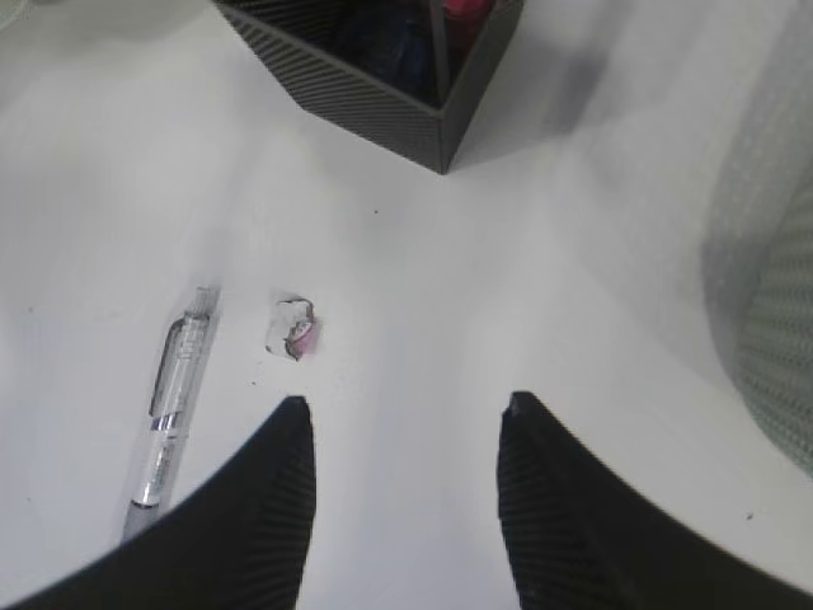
The lateral and vertical move bringing the gripper in line with the pen holder at column 419, row 132 is 1 centimetre to the right and 3 centimetres up.
The pen holder at column 419, row 132 lies ahead of the gripper tips, along the gripper axis, by 11 centimetres.
The horizontal offset in the image from the tool tip to the white-and-grey pen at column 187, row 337 is 9 centimetres to the left.
Along the gripper's pointing direction, the white-and-grey pen lies ahead of the fingertips by 14 centimetres.
